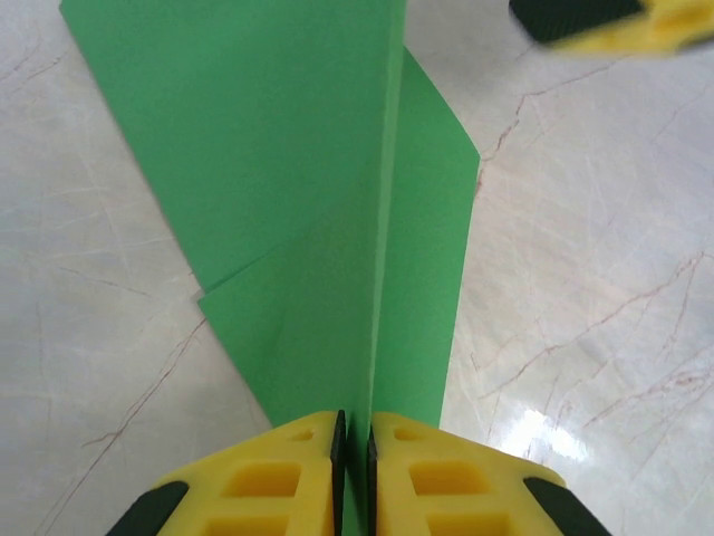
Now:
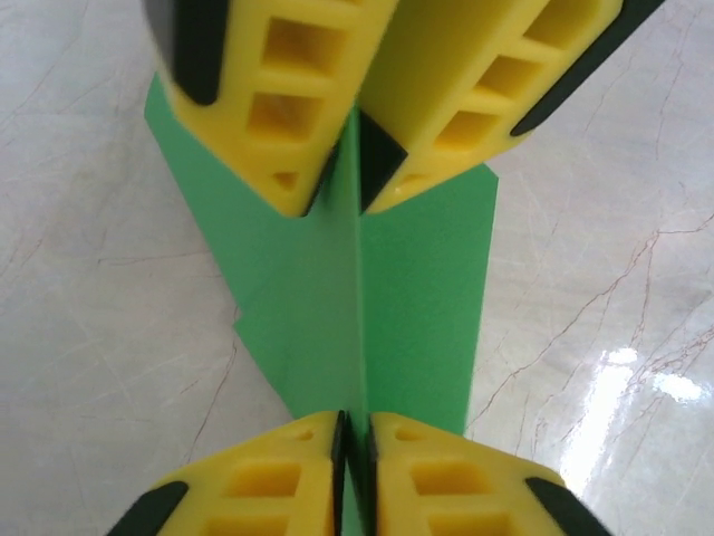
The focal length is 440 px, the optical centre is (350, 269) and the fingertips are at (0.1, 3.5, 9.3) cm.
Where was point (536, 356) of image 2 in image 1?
[572, 338]
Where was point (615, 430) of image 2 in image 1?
[632, 431]
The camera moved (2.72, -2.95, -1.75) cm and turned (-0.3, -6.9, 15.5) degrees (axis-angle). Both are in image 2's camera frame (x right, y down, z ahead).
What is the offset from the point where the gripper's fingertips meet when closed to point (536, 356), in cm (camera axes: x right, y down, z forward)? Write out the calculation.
In image 1: (572, 338)
Lens distortion: small
With the camera's turn undone = (572, 338) rotated by (0.3, 6.9, -15.5) degrees = (654, 267)
Parallax in x = 654 - 536 = 118 px
Pixels from centre = 654 - 350 = 304 px
Depth = (focal length · move right - pixels from centre · move ahead) / parallax = (440 · 2.72 - 304 · (-1.75)) / 118 = (1196.8 - (-532)) / 118 = 1728.8 / 118 = 14.7 cm
Right of the camera = (x - centre x) · depth / focal length = (536 - 350) · 14.7 / 440 = 6.2 cm
Down from the camera = (y - centre y) · depth / focal length = (356 - 269) · 14.7 / 440 = 2.9 cm
Offset = (right, down, depth) - fingertips = (6.2, 2.9, 14.7) - (0.1, 3.5, 9.3) = (6.1, -0.6, 5.4) cm
If I closed now, would that point be between the fingertips? no
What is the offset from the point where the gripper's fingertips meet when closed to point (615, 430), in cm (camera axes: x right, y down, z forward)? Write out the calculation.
In image 1: (632, 431)
Lens distortion: small
With the camera's turn undone = (632, 431) rotated by (0.3, 6.9, -15.5) degrees = (750, 348)
Parallax in x = 750 - 615 = 135 px
Pixels from centre = 750 - 350 = 400 px
Depth = (focal length · move right - pixels from centre · move ahead) / parallax = (440 · 2.72 - 400 · (-1.75)) / 135 = (1196.8 - (-700)) / 135 = 1896.8 / 135 = 14.1 cm
Right of the camera = (x - centre x) · depth / focal length = (615 - 350) · 14.1 / 440 = 8.5 cm
Down from the camera = (y - centre y) · depth / focal length = (430 - 269) · 14.1 / 440 = 5.2 cm
Offset = (right, down, depth) - fingertips = (8.5, 5.2, 14.1) - (0.1, 3.5, 9.3) = (8.4, 1.7, 4.8) cm
If I closed now, would that point be between the fingertips? no
